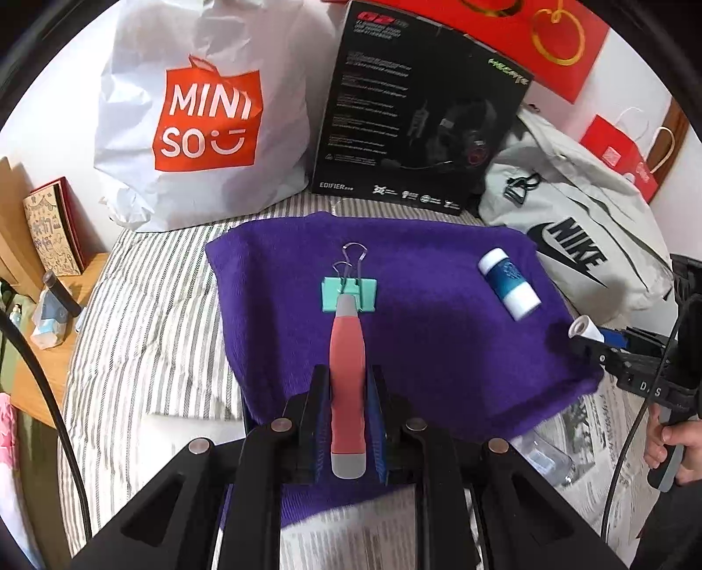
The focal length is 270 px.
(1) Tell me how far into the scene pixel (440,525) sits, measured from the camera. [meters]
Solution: 0.039
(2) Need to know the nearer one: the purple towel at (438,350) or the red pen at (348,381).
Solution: red pen
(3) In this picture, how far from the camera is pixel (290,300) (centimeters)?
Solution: 20.8
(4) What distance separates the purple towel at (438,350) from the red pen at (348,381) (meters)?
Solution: 0.122
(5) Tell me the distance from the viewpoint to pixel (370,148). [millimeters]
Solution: 253
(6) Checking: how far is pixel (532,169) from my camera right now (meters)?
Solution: 0.258
